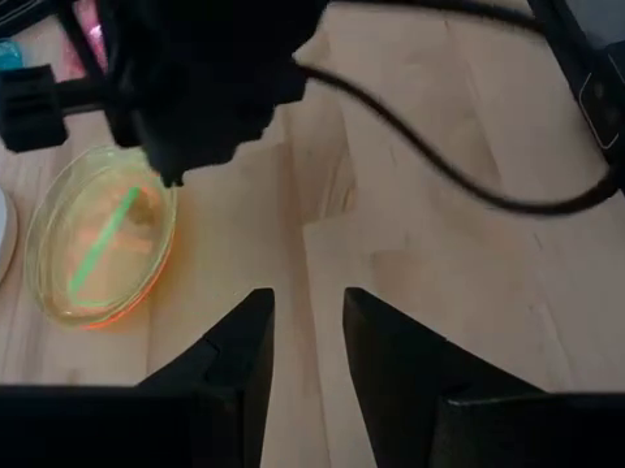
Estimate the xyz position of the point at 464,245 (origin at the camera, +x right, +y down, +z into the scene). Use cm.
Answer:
(9.9, 0.7, 28.5)

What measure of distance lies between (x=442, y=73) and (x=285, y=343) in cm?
24.0

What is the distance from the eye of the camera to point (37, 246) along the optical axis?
412mm

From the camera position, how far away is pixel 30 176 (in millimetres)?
461

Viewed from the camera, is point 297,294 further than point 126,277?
No

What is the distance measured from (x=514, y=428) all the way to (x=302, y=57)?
1.293ft

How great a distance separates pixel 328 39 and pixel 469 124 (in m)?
0.16

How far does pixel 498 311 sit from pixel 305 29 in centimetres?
20.0

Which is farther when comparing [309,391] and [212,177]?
[212,177]

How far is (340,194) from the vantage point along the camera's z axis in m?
0.33

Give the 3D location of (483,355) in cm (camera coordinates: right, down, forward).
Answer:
(10.2, 7.3, 26.0)

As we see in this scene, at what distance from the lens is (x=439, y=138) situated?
318 millimetres

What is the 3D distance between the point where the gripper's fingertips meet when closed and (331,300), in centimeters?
19.1

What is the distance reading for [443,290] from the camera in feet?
0.92

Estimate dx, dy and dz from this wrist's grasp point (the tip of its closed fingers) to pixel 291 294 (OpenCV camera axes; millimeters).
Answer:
(-17, 24, 200)

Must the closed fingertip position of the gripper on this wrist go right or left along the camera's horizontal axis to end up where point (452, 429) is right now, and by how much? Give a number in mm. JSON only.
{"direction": "right", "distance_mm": 18}

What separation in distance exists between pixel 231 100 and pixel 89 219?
285 millimetres

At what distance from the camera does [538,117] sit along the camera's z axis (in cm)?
30.1

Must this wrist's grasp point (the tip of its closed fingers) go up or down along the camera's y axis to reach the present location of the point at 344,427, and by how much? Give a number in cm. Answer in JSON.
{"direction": "down", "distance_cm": 10.2}

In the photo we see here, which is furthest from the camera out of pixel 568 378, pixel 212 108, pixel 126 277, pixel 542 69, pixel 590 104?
pixel 126 277

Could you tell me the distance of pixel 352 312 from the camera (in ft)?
0.33

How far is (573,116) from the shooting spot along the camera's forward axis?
0.29 meters

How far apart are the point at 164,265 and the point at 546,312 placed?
0.28 m

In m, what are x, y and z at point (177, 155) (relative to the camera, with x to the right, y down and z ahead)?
(-0.069, -0.040, 0.209)

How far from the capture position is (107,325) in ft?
1.14

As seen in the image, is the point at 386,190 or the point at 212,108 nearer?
the point at 212,108

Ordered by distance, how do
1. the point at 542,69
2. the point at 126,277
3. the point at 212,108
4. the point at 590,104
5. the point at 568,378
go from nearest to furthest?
the point at 212,108
the point at 568,378
the point at 590,104
the point at 542,69
the point at 126,277
